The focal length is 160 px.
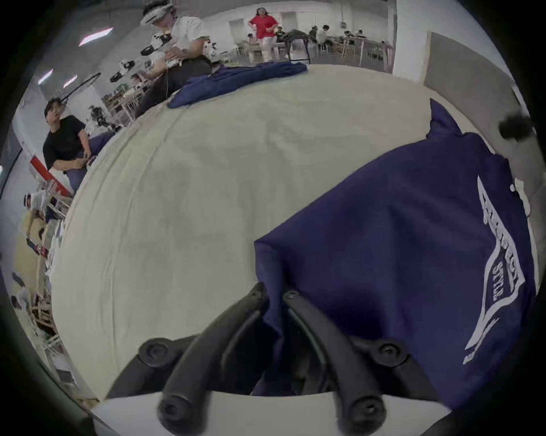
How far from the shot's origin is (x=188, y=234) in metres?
0.152

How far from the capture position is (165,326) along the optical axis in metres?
0.109

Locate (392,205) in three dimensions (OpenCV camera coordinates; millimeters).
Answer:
(107, -12, 120)

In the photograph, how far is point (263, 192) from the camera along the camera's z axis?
16.2 cm

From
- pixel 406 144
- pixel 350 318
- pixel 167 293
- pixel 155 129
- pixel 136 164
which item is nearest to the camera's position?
pixel 350 318

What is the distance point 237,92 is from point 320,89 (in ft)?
0.700

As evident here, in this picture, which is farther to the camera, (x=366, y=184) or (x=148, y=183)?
(x=148, y=183)

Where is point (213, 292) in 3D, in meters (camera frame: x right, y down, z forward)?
(-0.051, 0.063, 0.122)

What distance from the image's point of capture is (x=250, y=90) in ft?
1.087

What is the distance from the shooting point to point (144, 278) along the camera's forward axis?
0.444 ft

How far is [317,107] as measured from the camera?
23.8 centimetres

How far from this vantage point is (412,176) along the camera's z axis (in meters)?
0.123

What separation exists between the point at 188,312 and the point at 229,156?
0.615ft

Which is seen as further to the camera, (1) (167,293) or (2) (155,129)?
(2) (155,129)

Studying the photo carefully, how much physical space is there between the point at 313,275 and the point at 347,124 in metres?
0.225

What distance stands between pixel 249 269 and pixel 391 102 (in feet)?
1.488

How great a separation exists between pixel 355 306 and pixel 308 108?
0.294 m

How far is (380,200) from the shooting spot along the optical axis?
0.406 ft

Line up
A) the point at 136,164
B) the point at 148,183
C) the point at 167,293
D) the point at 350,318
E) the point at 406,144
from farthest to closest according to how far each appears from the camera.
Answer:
the point at 136,164 > the point at 148,183 > the point at 406,144 > the point at 167,293 > the point at 350,318

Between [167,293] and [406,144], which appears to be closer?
[167,293]

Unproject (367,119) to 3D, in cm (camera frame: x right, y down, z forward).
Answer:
(15.9, -16.7, 20.9)

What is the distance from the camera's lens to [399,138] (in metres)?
0.181

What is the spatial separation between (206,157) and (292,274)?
191 mm
